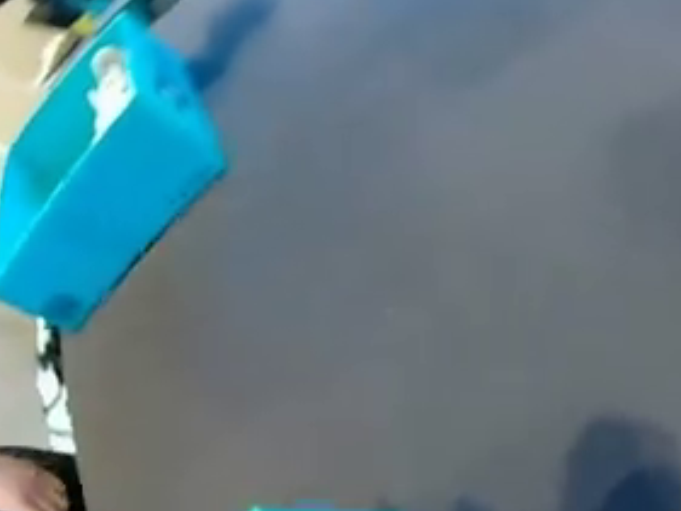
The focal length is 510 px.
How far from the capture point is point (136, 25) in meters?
0.684

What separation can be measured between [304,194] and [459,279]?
18.1 centimetres

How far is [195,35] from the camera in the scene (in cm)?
81.7

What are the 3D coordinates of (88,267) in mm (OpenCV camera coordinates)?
(-296, 5, 554)

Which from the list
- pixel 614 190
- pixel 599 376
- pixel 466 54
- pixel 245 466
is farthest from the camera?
pixel 466 54

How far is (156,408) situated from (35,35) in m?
2.519

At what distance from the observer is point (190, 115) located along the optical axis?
0.570m

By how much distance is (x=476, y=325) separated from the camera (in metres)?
0.325

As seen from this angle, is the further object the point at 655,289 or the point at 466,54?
the point at 466,54

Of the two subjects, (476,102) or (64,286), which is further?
(64,286)

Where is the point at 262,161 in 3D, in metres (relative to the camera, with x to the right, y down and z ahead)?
(-0.081, -0.100, 0.526)

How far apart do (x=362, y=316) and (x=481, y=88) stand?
0.221 metres

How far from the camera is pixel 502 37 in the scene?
0.434 m

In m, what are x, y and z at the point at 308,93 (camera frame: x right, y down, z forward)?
(-0.035, -0.178, 0.541)

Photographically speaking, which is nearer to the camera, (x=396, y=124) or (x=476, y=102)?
(x=476, y=102)

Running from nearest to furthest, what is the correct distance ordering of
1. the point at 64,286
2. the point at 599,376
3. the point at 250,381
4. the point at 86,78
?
the point at 599,376 → the point at 250,381 → the point at 64,286 → the point at 86,78

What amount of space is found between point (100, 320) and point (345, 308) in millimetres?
356

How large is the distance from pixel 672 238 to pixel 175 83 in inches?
23.05

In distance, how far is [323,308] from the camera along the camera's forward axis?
0.399m

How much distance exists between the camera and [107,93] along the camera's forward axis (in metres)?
0.631

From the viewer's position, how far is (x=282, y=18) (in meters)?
0.668

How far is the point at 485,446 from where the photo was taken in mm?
285

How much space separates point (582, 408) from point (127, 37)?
2.144 ft
